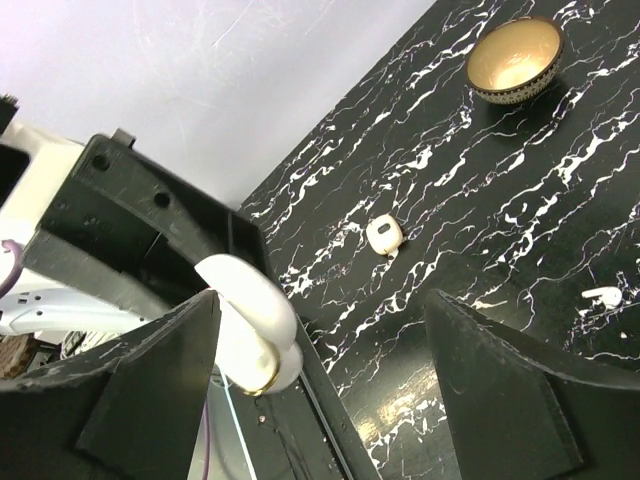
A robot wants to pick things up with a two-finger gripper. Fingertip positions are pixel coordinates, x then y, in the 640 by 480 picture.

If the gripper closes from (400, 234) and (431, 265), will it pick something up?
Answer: No

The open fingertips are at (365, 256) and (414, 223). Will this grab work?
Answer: Yes

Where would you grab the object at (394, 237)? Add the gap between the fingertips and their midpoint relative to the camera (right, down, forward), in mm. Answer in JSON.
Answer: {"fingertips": [[369, 250], [407, 223]], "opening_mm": 65, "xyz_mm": [89, -10, 545]}

